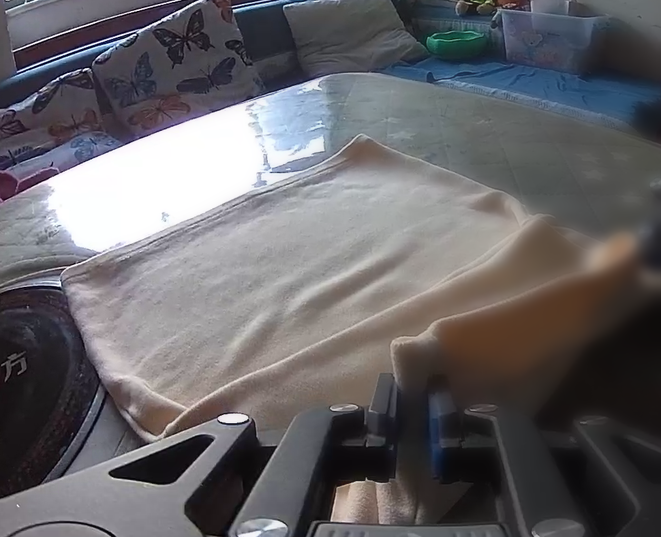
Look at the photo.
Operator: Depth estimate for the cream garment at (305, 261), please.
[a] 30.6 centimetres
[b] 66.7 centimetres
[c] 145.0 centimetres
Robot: a
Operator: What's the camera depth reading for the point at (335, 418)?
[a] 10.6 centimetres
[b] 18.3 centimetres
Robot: a
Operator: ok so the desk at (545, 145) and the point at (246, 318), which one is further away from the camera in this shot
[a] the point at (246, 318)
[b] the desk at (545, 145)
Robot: b
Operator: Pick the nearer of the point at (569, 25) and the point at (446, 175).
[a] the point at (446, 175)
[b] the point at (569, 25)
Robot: a
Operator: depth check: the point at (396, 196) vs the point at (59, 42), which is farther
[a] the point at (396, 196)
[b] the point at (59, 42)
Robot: b
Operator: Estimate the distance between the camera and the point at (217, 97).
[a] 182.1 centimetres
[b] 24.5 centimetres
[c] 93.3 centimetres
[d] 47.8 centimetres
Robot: a
